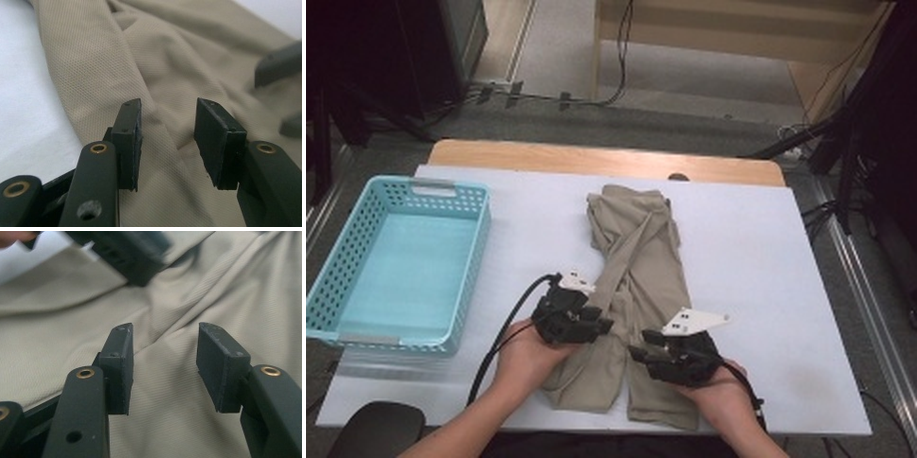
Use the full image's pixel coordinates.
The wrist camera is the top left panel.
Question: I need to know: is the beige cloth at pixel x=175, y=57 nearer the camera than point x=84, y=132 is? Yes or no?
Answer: no

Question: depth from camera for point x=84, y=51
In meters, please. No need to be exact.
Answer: 0.11 meters

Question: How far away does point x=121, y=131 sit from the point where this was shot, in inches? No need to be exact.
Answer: 3 inches

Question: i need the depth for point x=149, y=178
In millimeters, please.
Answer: 97 millimeters

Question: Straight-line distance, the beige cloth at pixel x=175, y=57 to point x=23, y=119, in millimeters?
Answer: 98 millimeters

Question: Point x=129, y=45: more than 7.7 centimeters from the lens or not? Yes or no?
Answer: yes

